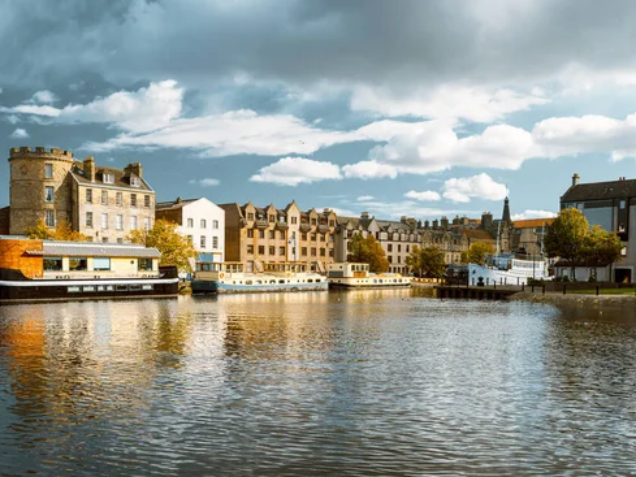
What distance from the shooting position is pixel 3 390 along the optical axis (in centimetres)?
1967

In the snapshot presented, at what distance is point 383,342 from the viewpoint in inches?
1256

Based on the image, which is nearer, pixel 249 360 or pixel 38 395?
pixel 38 395

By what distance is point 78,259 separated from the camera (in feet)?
215

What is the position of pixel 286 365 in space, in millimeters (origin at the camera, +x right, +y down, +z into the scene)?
(-1142, 4677, 24331)

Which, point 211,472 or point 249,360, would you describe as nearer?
point 211,472

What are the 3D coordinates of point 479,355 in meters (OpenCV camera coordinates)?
(6.81, 4.95, 27.90)

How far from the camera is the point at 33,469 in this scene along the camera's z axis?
12.8 m

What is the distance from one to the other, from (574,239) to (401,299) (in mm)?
22613

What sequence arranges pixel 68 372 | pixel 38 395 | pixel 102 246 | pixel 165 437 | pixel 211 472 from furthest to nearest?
pixel 102 246 > pixel 68 372 > pixel 38 395 > pixel 165 437 > pixel 211 472

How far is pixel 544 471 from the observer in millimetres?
12857

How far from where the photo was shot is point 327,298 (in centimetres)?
7749

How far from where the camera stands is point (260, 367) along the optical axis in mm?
24033

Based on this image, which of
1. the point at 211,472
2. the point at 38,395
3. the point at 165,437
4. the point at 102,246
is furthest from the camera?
the point at 102,246

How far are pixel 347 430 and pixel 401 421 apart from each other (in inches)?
64.0

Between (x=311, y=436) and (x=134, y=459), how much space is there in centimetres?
395

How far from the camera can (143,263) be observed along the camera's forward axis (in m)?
70.9

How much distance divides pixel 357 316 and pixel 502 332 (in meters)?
13.1

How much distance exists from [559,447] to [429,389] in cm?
629

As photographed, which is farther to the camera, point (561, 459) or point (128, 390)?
point (128, 390)

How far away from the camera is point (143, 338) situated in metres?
32.2

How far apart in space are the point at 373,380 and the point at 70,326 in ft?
72.6

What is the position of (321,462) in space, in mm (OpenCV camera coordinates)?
(79, 4493, 13312)
